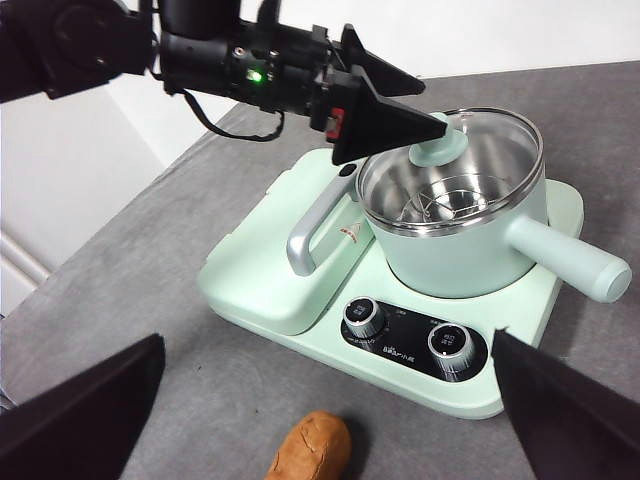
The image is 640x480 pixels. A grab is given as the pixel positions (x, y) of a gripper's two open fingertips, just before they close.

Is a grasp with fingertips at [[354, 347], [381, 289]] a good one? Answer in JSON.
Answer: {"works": false, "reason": "blocked"}

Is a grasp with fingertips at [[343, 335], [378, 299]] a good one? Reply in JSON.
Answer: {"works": true}

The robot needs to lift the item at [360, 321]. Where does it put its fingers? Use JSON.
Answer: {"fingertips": [[348, 341], [385, 301]]}

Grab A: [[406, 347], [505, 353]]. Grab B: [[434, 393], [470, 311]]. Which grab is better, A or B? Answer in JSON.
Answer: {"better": "A", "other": "blocked"}

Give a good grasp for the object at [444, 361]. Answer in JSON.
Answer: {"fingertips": [[420, 361], [487, 339]]}

